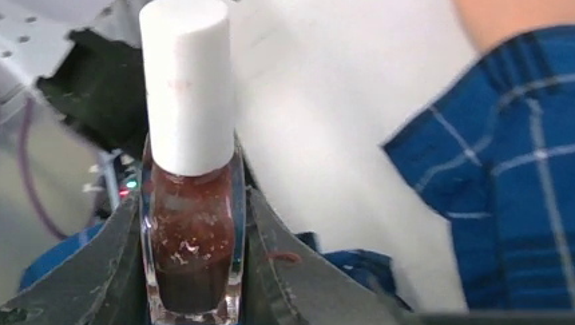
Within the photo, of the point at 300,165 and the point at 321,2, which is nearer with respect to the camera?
the point at 300,165

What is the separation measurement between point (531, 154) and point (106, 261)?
0.952ft

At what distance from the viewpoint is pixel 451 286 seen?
368 mm

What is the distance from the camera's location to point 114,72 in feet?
1.500

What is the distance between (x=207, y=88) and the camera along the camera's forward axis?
9.8cm

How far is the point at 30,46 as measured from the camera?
0.435 meters

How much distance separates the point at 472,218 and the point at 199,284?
291mm

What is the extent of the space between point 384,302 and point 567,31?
0.333 m

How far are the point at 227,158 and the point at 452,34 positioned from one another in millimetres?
386

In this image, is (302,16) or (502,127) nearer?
(502,127)

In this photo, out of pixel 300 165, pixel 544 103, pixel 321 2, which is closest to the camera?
pixel 544 103

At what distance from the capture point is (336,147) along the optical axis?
1.504 ft

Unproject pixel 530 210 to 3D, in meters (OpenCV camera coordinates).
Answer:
(0.125, 0.024, 0.323)

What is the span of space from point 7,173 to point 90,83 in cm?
30.5

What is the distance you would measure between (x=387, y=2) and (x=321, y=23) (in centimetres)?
6.1

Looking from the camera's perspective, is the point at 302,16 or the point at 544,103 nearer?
the point at 544,103

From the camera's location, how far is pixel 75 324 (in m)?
0.063

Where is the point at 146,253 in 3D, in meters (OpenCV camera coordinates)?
(-0.027, 0.017, 0.108)

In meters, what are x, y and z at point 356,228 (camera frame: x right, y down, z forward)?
(0.046, 0.045, 0.418)

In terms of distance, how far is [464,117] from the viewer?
0.398 metres

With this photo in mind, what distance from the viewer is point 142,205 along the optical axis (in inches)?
4.36

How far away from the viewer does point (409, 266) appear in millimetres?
387

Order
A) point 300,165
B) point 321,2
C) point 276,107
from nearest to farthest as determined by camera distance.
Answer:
point 300,165 → point 276,107 → point 321,2
